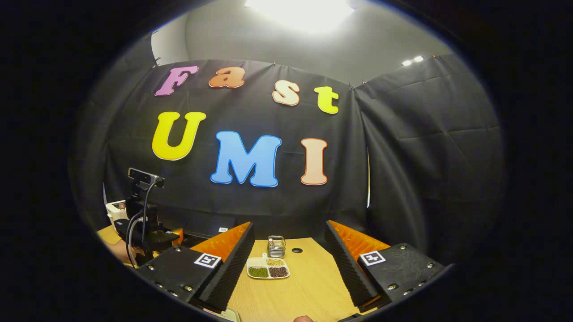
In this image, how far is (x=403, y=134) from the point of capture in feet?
2.17

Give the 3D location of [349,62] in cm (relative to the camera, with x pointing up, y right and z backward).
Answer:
(142.2, 77.1, -121.4)

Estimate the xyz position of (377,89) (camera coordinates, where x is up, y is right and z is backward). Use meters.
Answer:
(0.653, 0.689, -0.797)

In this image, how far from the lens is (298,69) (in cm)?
87.2

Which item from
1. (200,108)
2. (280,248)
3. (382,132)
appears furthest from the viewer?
(382,132)

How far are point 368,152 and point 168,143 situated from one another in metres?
1.25

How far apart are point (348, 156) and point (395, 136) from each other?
0.36 m

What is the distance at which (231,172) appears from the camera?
658 mm

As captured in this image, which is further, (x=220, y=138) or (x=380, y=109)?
(x=380, y=109)

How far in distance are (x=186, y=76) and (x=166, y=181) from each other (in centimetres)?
77.8

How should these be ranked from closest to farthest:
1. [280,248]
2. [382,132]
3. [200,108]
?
1. [280,248]
2. [200,108]
3. [382,132]

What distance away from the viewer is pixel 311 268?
41.8 centimetres

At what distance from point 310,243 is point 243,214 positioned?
399 mm

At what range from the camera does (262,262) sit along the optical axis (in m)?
0.44

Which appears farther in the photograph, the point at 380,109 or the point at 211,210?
the point at 380,109

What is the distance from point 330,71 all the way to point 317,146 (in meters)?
1.04

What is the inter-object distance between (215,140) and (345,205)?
0.85 m

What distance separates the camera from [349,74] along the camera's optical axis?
1178mm

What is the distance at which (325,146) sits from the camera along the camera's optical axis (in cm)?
81.9

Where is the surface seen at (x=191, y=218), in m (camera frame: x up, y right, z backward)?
(-0.240, -0.372, -0.429)

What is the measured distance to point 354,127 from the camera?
0.90 meters

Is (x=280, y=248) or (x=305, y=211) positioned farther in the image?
(x=305, y=211)

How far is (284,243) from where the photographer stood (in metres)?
0.53
